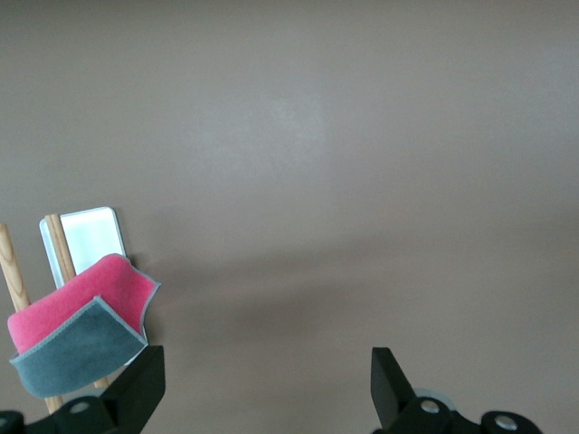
What's the camera's distance to pixel (506, 212)? A rough figure will do. Don't use digits.
Fifty-four centimetres

Depth estimate for the towel at (81, 321), please. A rough figure will do. Don't use digits.
Forty centimetres

Compute the depth of pixel (14, 284) in camera coordinates. A rough figure will do. Don't use digits.
Thirty-eight centimetres

Of pixel (88, 309) and pixel (104, 19), which one is farther from the camera?
Pixel (104, 19)

Work out how far pixel (523, 129) is from the camera's viewpoint. A rough figure will do. Don't use digits.
Fifty-two centimetres

What distance is there between pixel (506, 212) and pixel (523, 129)? A rough figure will do. Don't use digits.
Thirteen centimetres

How far into the scene is pixel (218, 372), counting from the camera? A rough figure will do. Don't use digits.
Fifty-four centimetres

